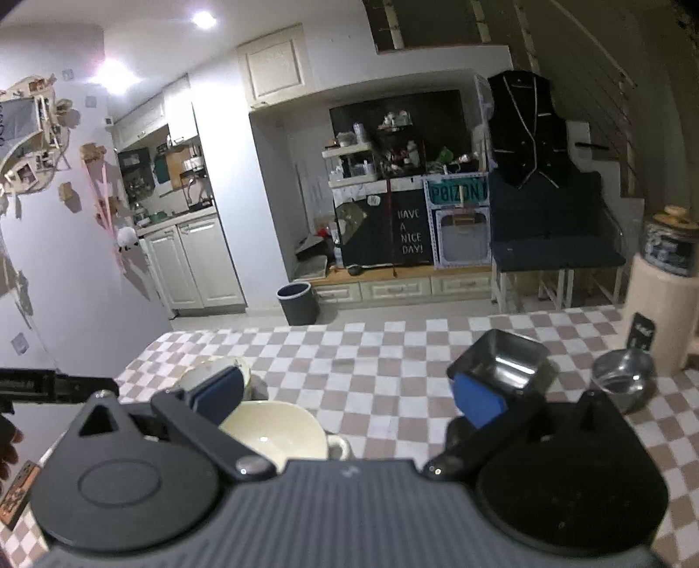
From the viewpoint of this photo, the dark grey waste bin at pixel (x=298, y=303) is 210 centimeters away.
In camera coordinates, point (x=503, y=65) has a depth of 133 centimeters.
Straight-line distance, the dark grey waste bin at pixel (x=298, y=303) to the dark vest at pixel (x=527, y=131): 176 centimeters.
The distance between the lens and the black chalkboard sign at pixel (x=410, y=232) is 201 centimeters.
Looking through the camera, the dark vest at pixel (x=527, y=131) is about 146 centimeters away.
